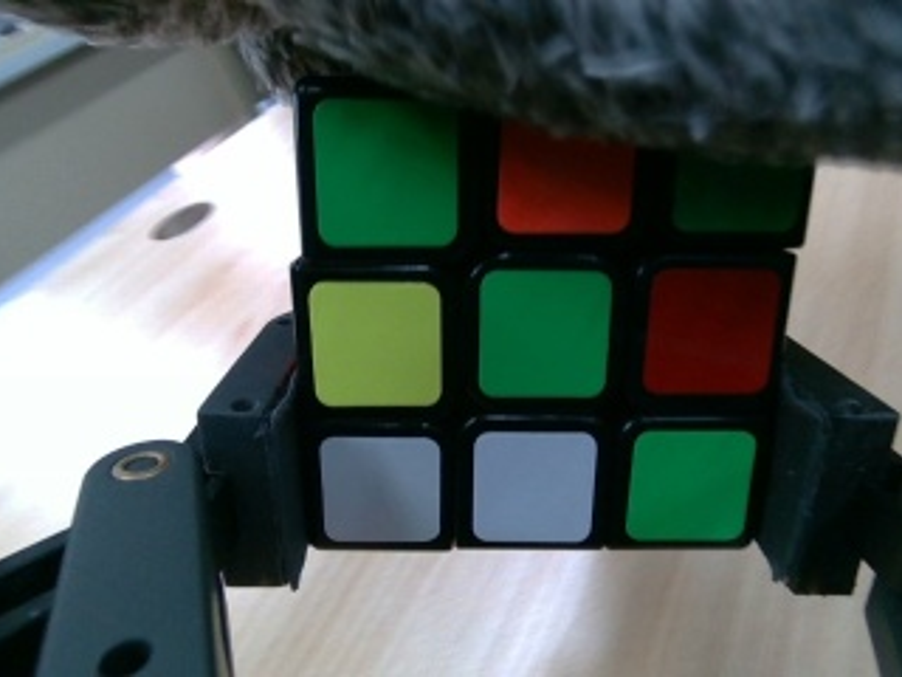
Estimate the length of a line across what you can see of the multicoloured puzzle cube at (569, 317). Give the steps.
Real size ≈ 6.2 cm
Edges: (296, 312), (784, 321)
Size in pixels = sqrt((784 - 296)^2 + (321 - 312)^2) = 488 px
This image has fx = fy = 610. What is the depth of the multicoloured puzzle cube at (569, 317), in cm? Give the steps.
Depth = focal length * real size / size in pixels = 610 * 6.2 / 488 = 7.8 cm
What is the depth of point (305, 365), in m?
0.080
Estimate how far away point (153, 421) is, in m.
0.278
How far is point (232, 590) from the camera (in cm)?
19.8
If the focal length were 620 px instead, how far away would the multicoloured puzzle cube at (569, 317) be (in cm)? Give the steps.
Depth = focal length * real size / size in pixels = 620 * 6.2 / 488 = 7.9 cm
